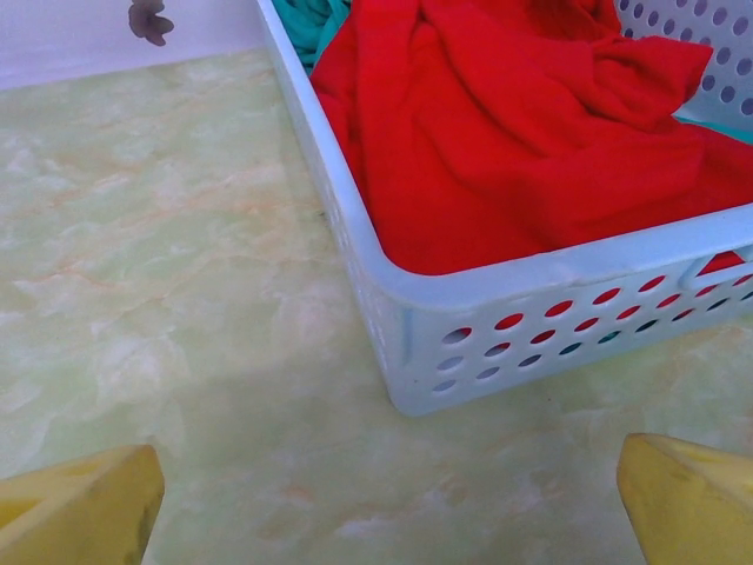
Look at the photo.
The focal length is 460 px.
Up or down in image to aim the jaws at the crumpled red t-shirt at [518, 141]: Up.
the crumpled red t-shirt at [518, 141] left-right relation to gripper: Right.
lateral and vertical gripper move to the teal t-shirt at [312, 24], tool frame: Left: 2 inches, up: 4 inches.
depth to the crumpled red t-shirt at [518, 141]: 8 inches.
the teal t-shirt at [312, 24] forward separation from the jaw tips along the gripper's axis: 11 inches.
